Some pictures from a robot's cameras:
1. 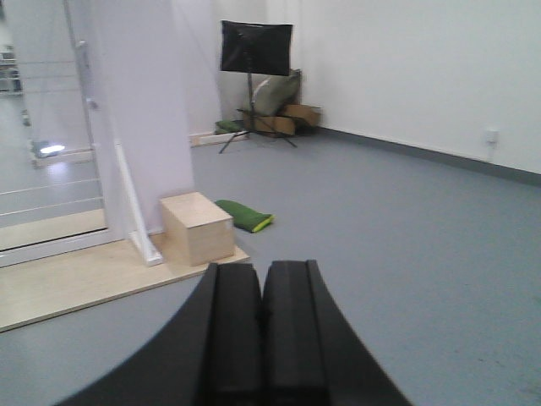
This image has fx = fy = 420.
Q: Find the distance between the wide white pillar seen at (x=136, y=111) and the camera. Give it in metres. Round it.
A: 2.3m.
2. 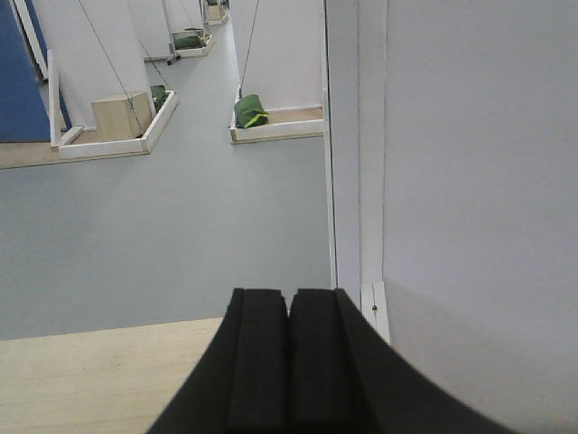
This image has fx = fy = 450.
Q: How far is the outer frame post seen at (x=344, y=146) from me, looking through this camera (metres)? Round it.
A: 0.5m.
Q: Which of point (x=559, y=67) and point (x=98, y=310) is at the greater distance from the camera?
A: Point (x=98, y=310).
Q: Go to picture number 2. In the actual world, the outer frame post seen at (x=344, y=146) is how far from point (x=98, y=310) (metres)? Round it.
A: 1.4m.
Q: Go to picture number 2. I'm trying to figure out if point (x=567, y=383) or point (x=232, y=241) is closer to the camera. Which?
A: Point (x=567, y=383).
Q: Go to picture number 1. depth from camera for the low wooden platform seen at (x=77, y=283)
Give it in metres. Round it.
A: 1.9m.
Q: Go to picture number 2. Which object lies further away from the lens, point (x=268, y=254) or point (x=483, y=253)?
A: Point (x=268, y=254).
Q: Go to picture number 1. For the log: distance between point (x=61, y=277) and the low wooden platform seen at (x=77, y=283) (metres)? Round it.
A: 0.1m.
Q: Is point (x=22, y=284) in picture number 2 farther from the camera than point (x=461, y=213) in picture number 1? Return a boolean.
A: False
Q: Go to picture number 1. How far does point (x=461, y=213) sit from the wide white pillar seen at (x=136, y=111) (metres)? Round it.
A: 2.1m.
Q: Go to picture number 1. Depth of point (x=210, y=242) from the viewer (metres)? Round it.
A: 2.1m.
